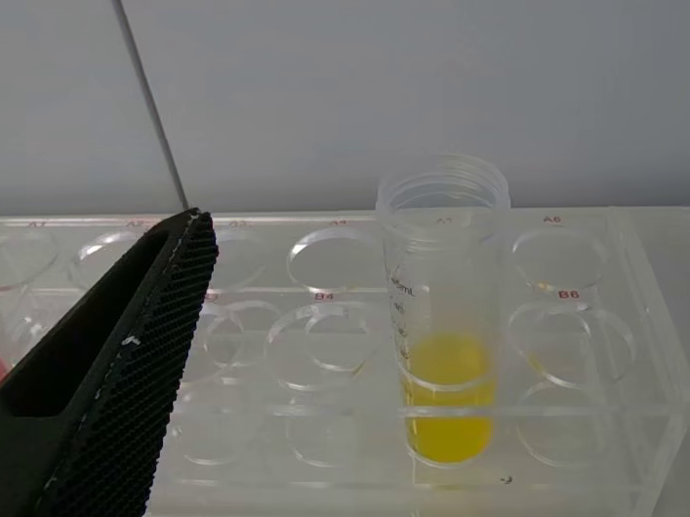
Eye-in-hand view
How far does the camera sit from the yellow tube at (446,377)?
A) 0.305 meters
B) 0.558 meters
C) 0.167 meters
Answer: C) 0.167 meters
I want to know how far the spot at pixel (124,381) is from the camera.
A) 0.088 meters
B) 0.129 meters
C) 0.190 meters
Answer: A) 0.088 meters
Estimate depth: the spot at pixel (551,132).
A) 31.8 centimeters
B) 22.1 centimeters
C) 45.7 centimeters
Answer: A) 31.8 centimeters
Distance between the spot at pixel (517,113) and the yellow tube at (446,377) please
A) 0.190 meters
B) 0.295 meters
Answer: A) 0.190 meters
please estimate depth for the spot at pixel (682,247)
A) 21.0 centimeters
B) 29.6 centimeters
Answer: B) 29.6 centimeters
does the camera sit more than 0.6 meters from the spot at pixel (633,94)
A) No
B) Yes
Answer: A) No
